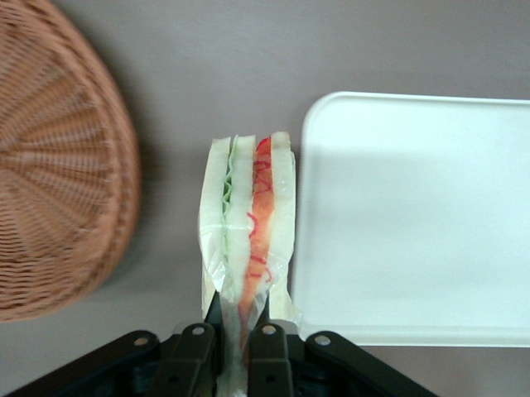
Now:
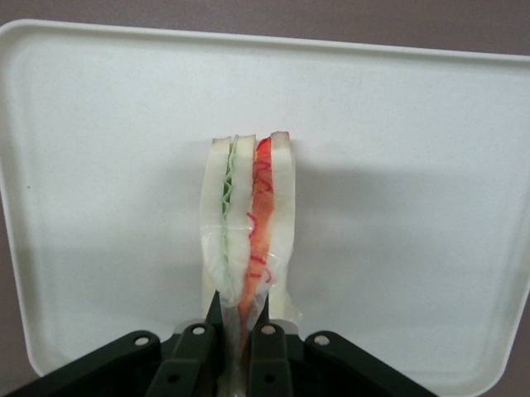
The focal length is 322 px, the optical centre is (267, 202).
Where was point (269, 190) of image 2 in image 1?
moved
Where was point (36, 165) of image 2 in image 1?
[318, 186]
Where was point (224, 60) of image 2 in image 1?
[461, 112]
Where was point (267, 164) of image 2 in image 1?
moved
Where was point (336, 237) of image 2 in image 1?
[517, 232]
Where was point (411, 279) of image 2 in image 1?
out of view
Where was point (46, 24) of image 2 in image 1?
[348, 91]
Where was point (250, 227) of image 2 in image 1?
moved
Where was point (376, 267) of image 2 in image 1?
out of view
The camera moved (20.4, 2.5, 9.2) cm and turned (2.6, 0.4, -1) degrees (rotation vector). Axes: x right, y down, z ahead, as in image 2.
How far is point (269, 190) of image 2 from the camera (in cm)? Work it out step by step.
Match in image 1: it moved, so can't triangulate
Depth by eye ≈ 14.6 cm
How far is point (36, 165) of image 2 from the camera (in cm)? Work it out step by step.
Match in image 1: (318, 186)
Lens distortion: small
Without the rotation = (318, 186) rotated by (-2.6, -0.4, 1) degrees = (316, 202)
Shift in x = 316 - 36 = 280 px
Pixels from centre = 316 - 267 = 49 px
Depth = (focal length × move right - pixels from centre × move ahead) / shift = (322 × 20.4 - 49 × 9.2) / 280 = (6568.8 - 450.8) / 280 = 6118 / 280 = 21.9 cm
